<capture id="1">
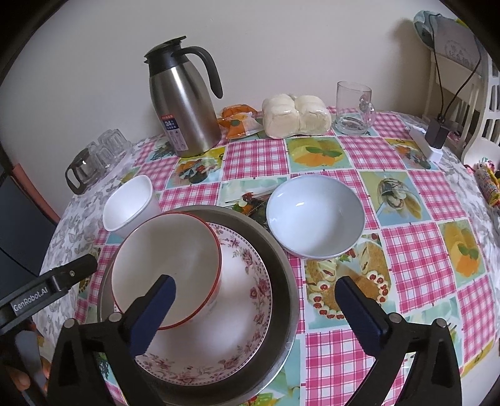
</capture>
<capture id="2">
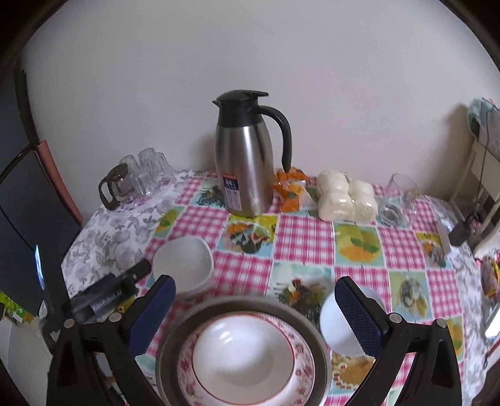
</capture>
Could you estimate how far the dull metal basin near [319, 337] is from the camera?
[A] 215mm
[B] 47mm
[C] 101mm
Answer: A
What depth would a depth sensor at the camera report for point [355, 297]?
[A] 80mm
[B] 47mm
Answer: A
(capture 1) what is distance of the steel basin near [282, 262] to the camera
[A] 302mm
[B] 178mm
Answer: B
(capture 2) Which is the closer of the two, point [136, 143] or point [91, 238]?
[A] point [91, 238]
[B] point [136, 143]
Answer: A
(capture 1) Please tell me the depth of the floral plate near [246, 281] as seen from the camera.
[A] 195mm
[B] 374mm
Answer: A
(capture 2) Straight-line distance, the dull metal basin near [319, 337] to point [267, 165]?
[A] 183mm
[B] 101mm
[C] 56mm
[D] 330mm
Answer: D
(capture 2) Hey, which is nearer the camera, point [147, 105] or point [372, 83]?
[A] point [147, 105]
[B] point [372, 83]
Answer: B
